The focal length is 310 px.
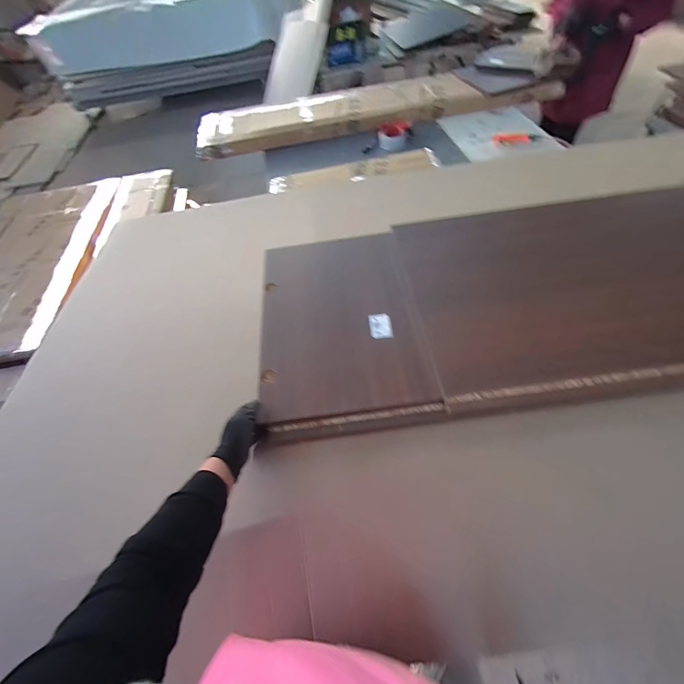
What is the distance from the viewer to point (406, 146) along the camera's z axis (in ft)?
4.564

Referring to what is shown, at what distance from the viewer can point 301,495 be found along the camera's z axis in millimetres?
605

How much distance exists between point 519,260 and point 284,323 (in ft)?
2.543

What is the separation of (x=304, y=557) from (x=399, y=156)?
4.406 ft

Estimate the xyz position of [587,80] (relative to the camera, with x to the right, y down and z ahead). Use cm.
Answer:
(127.7, -135.7, 162.5)

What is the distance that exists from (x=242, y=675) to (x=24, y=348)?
1.985 metres

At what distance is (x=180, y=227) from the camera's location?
3.907ft

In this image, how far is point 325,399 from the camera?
2.020 feet

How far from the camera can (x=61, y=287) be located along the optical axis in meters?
1.731

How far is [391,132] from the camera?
139.2 cm

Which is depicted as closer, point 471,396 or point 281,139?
point 471,396

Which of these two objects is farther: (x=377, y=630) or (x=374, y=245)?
(x=374, y=245)

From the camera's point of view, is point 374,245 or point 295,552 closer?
point 295,552

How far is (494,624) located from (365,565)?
22.7cm

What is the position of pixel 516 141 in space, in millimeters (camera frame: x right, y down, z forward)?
(720, -828, 1292)

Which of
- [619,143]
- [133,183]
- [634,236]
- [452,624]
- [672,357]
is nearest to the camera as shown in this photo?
[452,624]

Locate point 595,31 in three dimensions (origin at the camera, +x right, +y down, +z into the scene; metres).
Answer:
(1.209, -1.484, 1.492)

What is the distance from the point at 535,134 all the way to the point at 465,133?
0.293 m

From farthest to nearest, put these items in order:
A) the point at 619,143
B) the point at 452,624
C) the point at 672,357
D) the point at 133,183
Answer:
the point at 133,183
the point at 619,143
the point at 672,357
the point at 452,624

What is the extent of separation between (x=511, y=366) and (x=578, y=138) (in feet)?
5.862

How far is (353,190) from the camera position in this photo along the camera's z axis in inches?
46.65

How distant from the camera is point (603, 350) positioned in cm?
81.5

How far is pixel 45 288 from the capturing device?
1.697 metres
